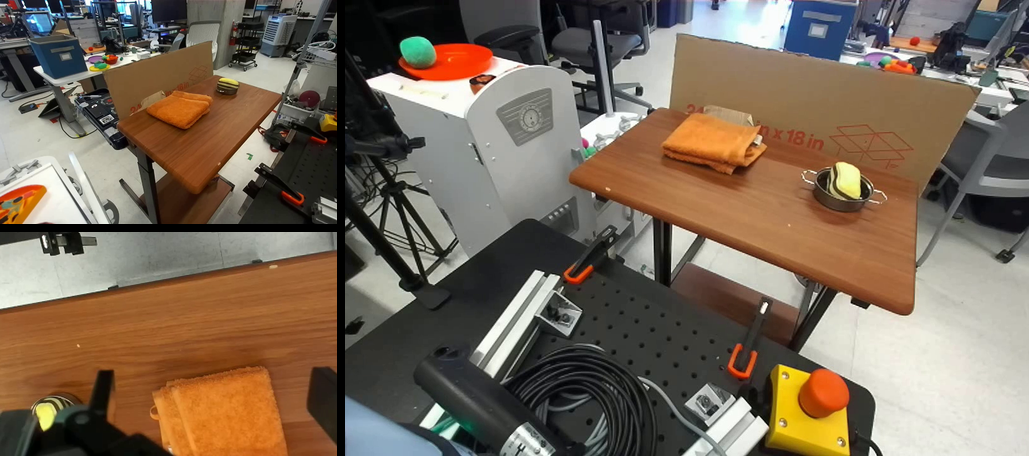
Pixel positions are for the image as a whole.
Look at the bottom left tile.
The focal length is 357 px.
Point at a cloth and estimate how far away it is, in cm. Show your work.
Pixel: (232, 416)
Opposite edges: (160, 431), (279, 410)
Span in the image = sqrt((279 - 160)**2 + (431 - 410)**2) = 121 px
True span ~ 18.0 cm
Depth = focal length * true span / span in the image = 357 * 18.0 / 121 = 53.1 cm
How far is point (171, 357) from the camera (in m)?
0.556
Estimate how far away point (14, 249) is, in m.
1.343
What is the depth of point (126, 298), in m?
0.544
